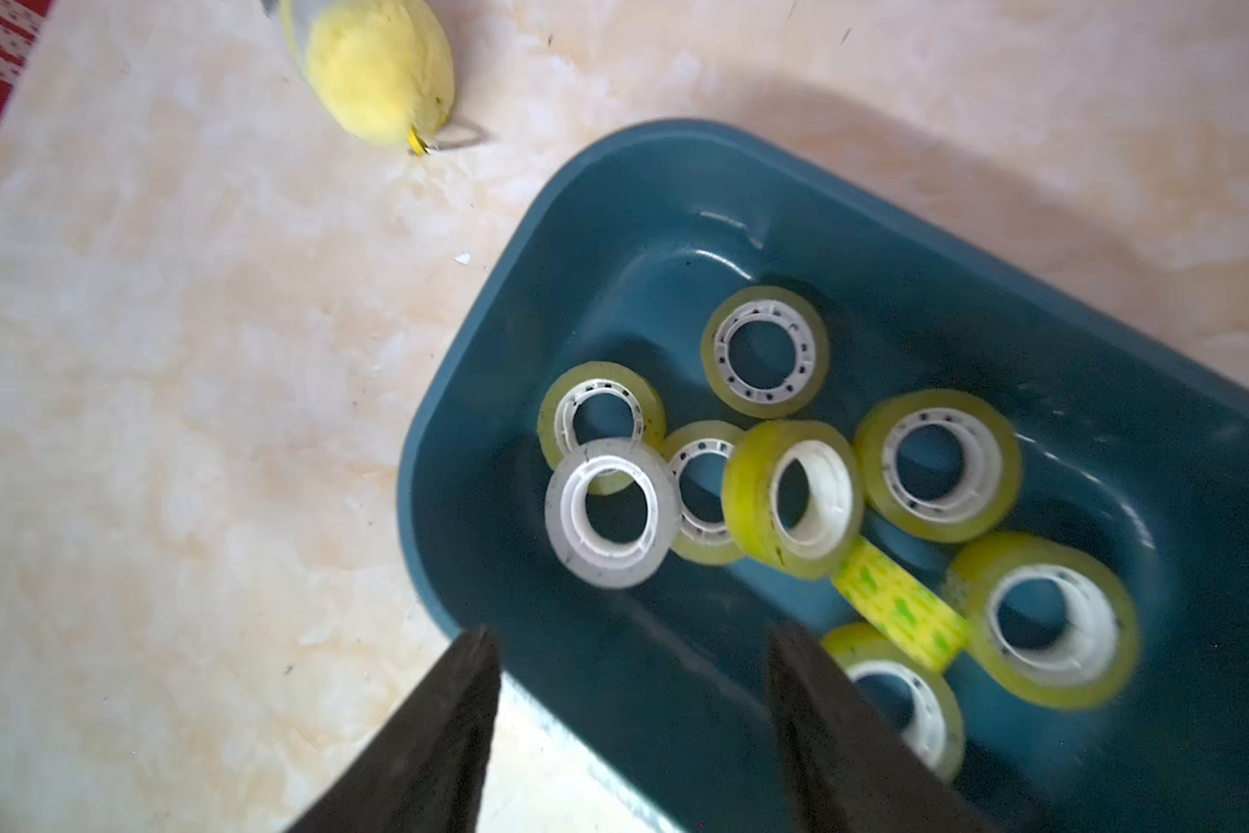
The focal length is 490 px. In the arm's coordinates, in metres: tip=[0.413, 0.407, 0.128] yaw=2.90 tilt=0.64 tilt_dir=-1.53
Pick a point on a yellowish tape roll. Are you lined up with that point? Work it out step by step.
Yellowish tape roll: pixel (1075, 673)
Where the gripper would land if it went straight down: (676, 565)
Offset right in the picture ≈ 0.129 m
Offset up in the picture ≈ -0.024 m
Picture right, in the arm's axes = (cos(yaw), sin(yaw)) = (cos(2.90), sin(2.90)) = (-0.971, 0.239)
Picture up, in the arm's axes = (-sin(yaw), cos(yaw)) = (-0.239, -0.971)
Move = offset right × picture right + offset up × picture up = 0.129 × (-0.971, 0.239) + (-0.024) × (-0.239, -0.971) = (-0.120, 0.054) m
Target = tip + move = (0.413, 0.407) + (-0.120, 0.054) = (0.293, 0.461) m
Distance to move = √((-0.120)² + 0.054²) = 0.132 m
Lined up (within 0.02 m)? 0.132 ≥ 0.02, so no
